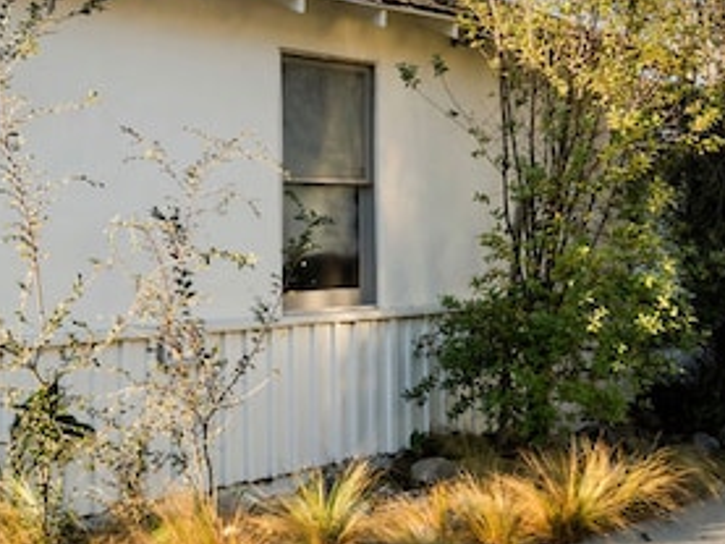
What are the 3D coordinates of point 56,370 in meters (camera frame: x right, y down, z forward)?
(-1.64, 0.53, 5.34)

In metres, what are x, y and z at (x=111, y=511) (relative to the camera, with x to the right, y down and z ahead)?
(-1.16, 1.11, 4.66)

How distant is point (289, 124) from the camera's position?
267 inches

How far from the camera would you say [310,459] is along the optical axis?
6.74m

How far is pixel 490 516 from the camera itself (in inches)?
219

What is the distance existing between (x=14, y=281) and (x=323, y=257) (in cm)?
239

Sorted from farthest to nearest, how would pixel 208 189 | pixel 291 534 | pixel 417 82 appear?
pixel 417 82, pixel 208 189, pixel 291 534

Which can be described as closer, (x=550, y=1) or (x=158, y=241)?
(x=158, y=241)

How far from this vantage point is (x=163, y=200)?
19.5 feet

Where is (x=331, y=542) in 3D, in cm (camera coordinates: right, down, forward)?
(-16, 125, 482)

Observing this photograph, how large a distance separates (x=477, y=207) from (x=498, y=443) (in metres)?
1.85

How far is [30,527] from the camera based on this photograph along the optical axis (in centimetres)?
422

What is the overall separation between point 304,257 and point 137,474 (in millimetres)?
2566

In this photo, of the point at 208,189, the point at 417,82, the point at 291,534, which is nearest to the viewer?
the point at 291,534

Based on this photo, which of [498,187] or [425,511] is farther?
[498,187]

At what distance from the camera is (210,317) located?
617 centimetres

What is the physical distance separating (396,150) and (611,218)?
1.58 metres

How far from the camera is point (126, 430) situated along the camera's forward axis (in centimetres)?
480

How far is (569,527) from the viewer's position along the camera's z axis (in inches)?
230

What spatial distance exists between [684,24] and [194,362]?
4384mm

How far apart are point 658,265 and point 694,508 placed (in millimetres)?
1499

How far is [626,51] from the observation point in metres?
6.92

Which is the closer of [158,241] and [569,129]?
[158,241]
